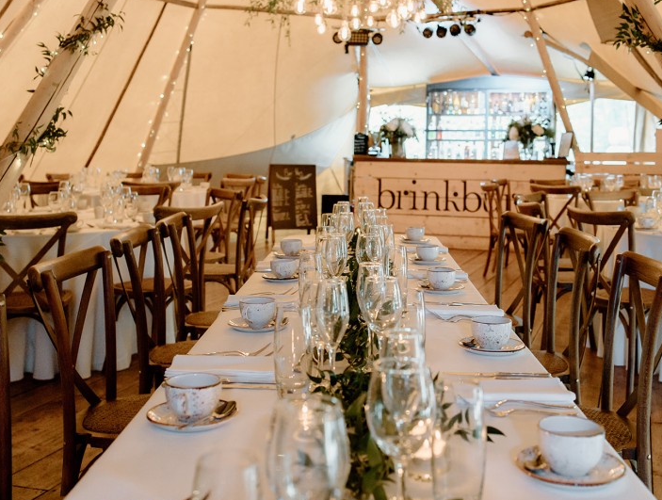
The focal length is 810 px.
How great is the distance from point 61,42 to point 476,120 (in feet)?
39.6

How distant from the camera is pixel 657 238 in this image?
4.38m

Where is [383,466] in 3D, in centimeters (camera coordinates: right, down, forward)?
(7, 28, 106)

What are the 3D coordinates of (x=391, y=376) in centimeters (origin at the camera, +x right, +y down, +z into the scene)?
(7, 15, 99)

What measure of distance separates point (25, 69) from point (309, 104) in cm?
526

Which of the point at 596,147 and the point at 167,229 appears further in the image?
the point at 596,147

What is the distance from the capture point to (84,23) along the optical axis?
381 centimetres

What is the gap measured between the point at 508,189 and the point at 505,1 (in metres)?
3.45

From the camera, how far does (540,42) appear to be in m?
10.5

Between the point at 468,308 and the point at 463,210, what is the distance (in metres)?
7.00

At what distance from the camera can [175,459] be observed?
1342 mm

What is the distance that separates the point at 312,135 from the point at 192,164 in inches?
84.7

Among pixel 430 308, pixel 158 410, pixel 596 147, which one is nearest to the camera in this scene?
pixel 158 410

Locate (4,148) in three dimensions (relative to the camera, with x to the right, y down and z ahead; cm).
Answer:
(-144, -45, 355)

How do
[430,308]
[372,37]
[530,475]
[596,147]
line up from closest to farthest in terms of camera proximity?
[530,475] → [430,308] → [372,37] → [596,147]

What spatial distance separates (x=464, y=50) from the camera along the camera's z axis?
43.5 ft

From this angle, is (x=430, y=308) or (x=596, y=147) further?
(x=596, y=147)

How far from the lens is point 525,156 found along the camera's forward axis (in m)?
10.8

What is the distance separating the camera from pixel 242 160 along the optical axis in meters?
12.3

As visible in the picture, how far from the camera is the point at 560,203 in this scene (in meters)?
7.31

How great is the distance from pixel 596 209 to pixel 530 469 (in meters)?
5.16

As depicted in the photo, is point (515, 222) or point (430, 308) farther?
point (515, 222)

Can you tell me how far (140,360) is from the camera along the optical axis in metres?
2.84
